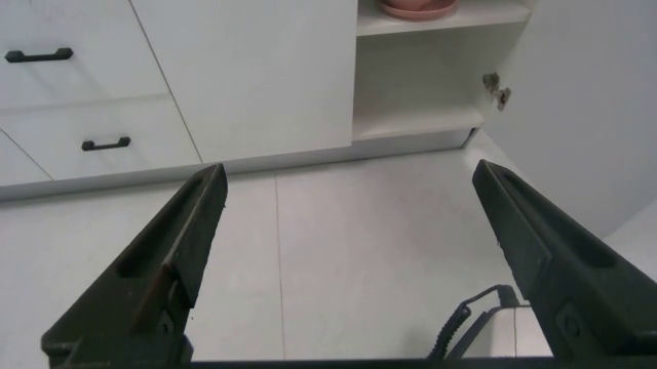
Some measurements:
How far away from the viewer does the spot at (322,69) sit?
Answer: Around 70.4 centimeters.
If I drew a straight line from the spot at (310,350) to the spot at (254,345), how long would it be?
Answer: My estimate is 11.6 centimeters.
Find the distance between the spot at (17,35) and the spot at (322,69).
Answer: Roughly 53.7 centimeters.
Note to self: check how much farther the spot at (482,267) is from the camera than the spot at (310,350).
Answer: Just about 10.5 centimeters.
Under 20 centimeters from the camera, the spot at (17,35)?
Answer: no
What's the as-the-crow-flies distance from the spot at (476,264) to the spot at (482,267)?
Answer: ~1.4 centimeters
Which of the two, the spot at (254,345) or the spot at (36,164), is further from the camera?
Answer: The spot at (36,164) is deeper.
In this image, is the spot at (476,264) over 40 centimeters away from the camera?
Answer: yes
